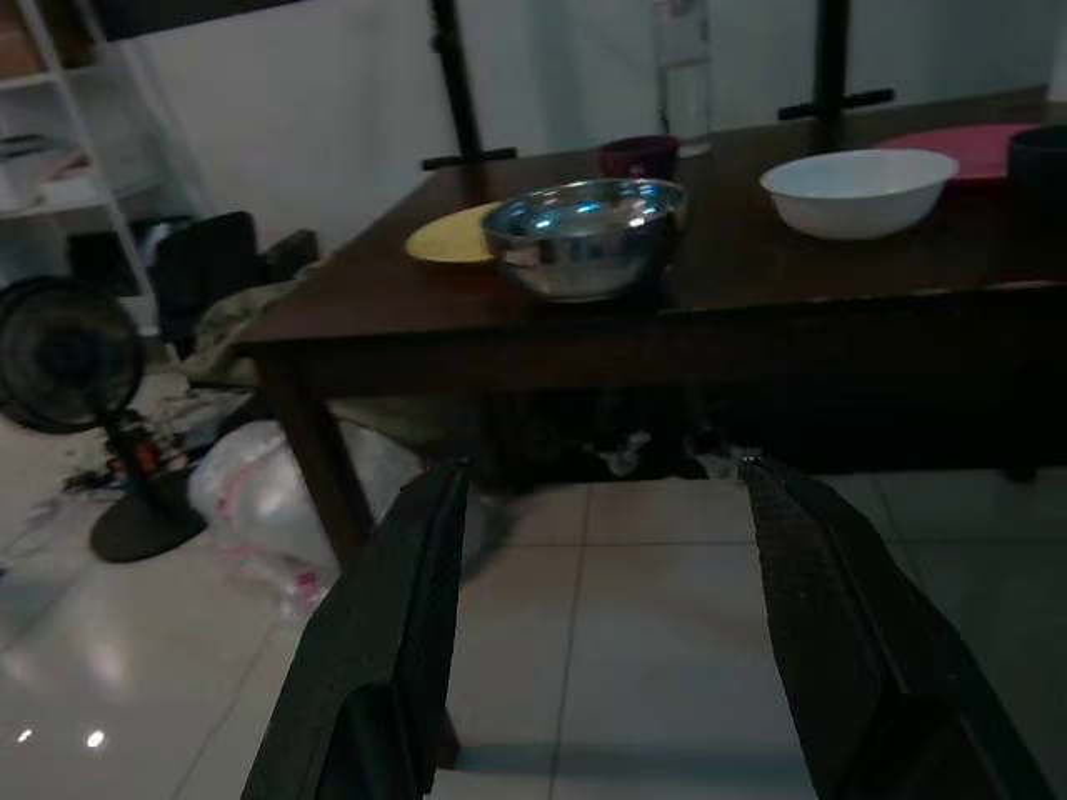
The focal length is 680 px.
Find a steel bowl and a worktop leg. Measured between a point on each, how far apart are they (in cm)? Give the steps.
Steel bowl: at (576, 242), depth ~ 47.0 cm
Worktop leg: at (312, 429), depth ~ 63.6 cm
Difference in the image plane ~ 27.5 cm
Depth difference = 63.6 - 47.0 = 16.6 cm
Total distance = sqrt(difference in the image plane**2 + depth difference**2) = sqrt(27.5**2 + 16.6**2) = 32.1 cm
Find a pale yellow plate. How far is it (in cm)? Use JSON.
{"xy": [454, 240], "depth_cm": 70.6}
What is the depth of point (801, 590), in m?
0.087
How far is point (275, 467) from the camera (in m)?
1.166
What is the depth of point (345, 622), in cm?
7.4
